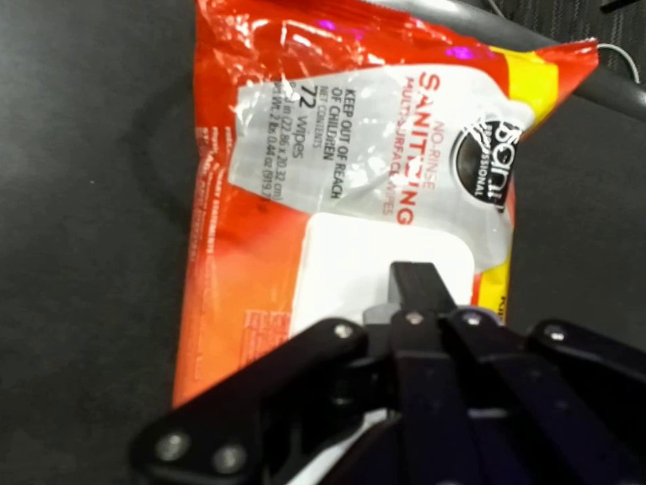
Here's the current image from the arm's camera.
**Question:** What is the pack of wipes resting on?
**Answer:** A dark, flat surface

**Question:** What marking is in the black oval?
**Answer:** The black oval has white lettering that includes the word "PROFESSIONAL".

**Question:** Does the spot at pixel column 644, row 83 appear deeper in the image than the lid near column 346, row 265?
**Answer:** yes

**Question:** The spot at pixel column 161, row 187 — depth in meters? Answer in a sentence.
**Answer:** The camera is 0.212 metres from the spot at pixel column 161, row 187.

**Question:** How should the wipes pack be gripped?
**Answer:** Gently but firmly, since it's soft

**Question:** what is distance of the spot at pixel column 249, row 100 to the camera
Measure in meters. Answer in a sentence.
**Answer:** It's about 0.177 metres away.

**Question:** Tell me the distance between the camera and the spot at pixel column 239, row 170. Measure in meters. Answer in a sentence.
**Answer:** It's 0.178 metres away.

